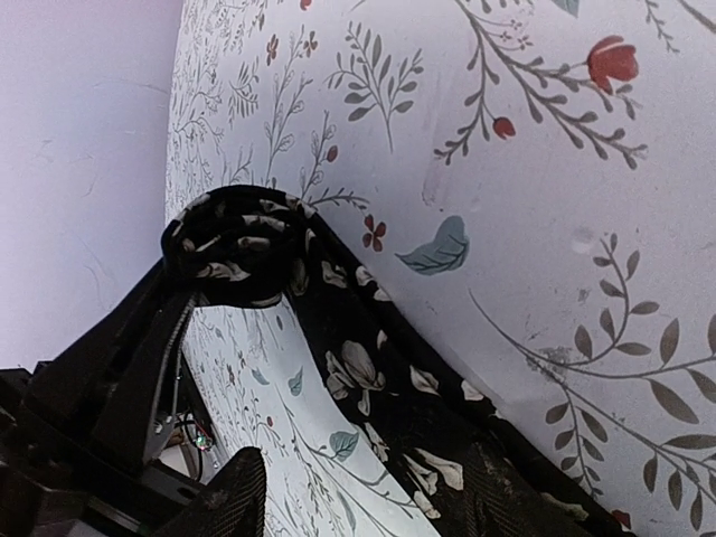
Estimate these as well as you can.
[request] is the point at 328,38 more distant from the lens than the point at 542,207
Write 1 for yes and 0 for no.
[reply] 1
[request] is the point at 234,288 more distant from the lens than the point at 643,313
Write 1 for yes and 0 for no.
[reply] 1
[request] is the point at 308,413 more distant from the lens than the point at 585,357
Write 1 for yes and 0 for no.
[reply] 1
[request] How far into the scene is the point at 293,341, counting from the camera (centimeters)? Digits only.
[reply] 18.8
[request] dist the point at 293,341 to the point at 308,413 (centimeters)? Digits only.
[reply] 3.8
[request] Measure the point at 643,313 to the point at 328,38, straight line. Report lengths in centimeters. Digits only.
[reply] 14.4
